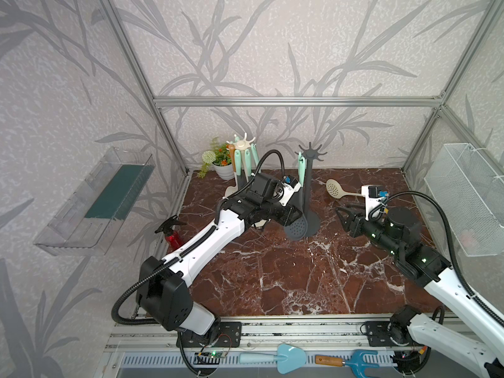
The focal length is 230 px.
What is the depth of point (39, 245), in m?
0.530
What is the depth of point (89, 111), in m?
0.677
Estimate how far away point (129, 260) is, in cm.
84.9
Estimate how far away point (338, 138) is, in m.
1.137
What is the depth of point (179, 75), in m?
0.889
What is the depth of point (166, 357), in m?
0.714
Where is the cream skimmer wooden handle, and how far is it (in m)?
(232, 147), 0.727 m
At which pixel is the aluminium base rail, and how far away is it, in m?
(314, 332), 0.764 m
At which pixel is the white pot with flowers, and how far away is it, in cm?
(222, 167), 109.7 cm
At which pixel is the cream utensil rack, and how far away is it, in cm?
(243, 144), 74.3 cm
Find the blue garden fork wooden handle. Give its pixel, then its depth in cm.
(357, 354), 69.9 cm
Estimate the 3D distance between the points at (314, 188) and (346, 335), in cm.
62.0
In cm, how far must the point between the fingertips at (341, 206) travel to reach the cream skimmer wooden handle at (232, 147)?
38.3
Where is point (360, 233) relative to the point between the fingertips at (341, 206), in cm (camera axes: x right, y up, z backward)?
3.8, -7.0, 6.6
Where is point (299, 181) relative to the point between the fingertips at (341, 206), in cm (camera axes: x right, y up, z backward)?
-12.4, 7.5, -3.1
